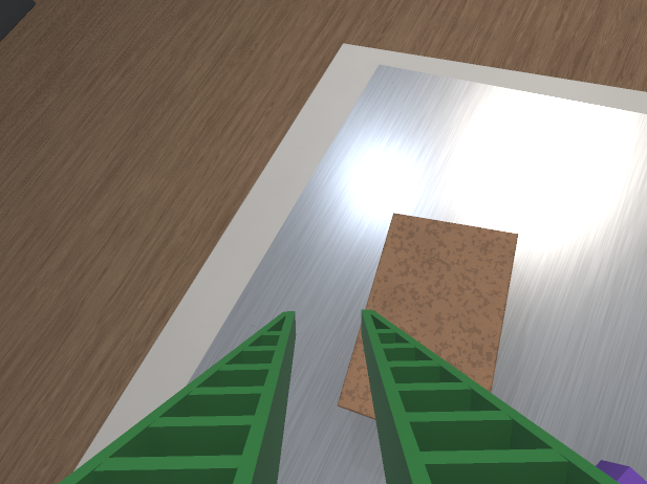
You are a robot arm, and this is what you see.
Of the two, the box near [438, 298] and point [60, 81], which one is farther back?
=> Point [60, 81]
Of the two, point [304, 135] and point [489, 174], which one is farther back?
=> Point [304, 135]
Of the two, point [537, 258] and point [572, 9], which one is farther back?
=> Point [572, 9]
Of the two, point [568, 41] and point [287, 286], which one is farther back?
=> Point [568, 41]
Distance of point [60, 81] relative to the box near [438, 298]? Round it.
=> ~79 in
